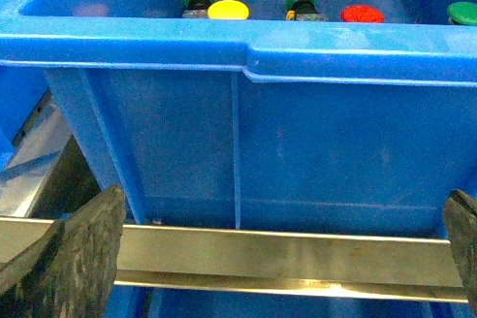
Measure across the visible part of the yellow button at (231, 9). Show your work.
Physical span ≈ 4.5 cm
Endpoints: (207, 9), (248, 9)
Span in pixels = 248 - 207 = 41 px
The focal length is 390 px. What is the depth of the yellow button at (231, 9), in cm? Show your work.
Depth = focal length * physical span / span in pixels = 390 * 4.5 / 41 = 42.8 cm
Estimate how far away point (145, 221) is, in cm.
25.6
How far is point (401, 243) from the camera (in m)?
0.233
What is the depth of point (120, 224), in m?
0.097
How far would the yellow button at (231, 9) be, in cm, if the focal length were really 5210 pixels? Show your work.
Depth = focal length * physical span / span in pixels = 5210 * 4.5 / 41 = 571.8 cm
